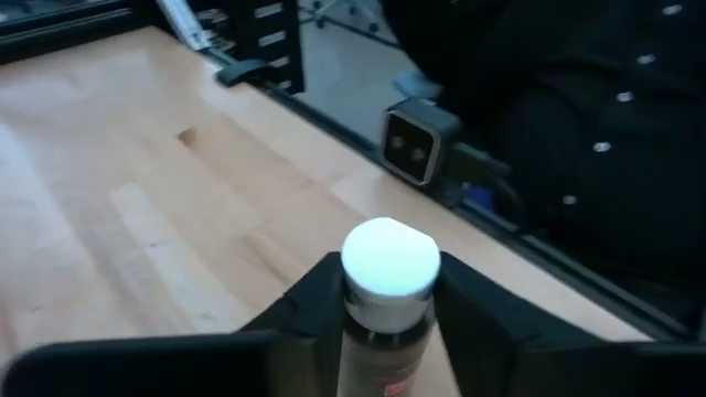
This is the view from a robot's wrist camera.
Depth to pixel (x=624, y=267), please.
46.3 cm

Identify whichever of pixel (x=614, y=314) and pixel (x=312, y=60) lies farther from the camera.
pixel (x=312, y=60)

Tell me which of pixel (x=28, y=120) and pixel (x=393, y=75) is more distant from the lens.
pixel (x=393, y=75)

